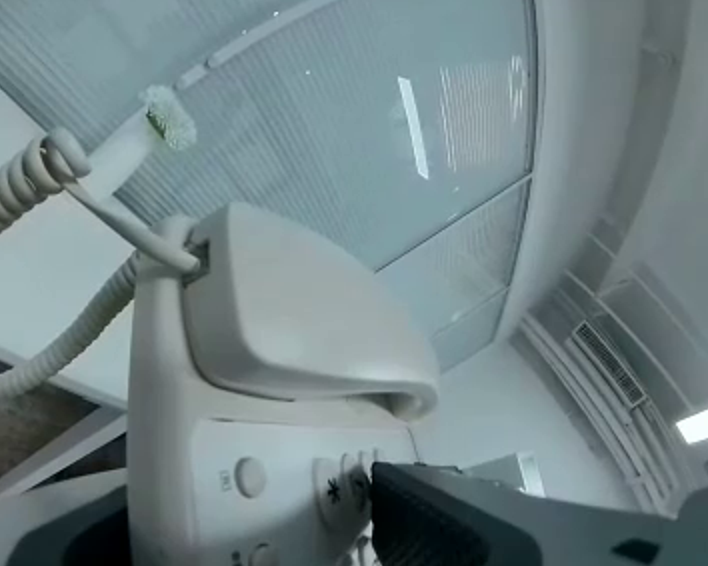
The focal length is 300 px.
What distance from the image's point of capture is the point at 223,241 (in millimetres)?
59

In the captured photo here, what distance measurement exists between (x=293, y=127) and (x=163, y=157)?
357 mm

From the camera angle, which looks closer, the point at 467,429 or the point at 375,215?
the point at 375,215

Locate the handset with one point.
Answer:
[293, 317]

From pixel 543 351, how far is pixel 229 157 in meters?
3.414

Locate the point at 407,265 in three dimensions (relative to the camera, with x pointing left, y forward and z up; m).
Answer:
(-0.256, 1.495, 0.088)

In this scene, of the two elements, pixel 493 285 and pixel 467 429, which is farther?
pixel 467 429

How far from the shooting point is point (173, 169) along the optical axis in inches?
26.59

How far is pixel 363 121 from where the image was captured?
900 millimetres

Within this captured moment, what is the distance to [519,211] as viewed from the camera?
172.8cm

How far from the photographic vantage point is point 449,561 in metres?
0.050

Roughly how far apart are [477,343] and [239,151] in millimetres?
2912

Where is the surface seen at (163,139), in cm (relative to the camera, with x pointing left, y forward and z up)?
(32.0, 44.7, 26.9)

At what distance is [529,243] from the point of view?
2.044m

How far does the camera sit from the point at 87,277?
36.3cm

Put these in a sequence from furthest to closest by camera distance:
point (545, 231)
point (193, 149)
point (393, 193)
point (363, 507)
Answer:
point (545, 231)
point (393, 193)
point (193, 149)
point (363, 507)

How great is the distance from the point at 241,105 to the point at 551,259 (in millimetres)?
2667

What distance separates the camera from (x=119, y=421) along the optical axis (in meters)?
0.373
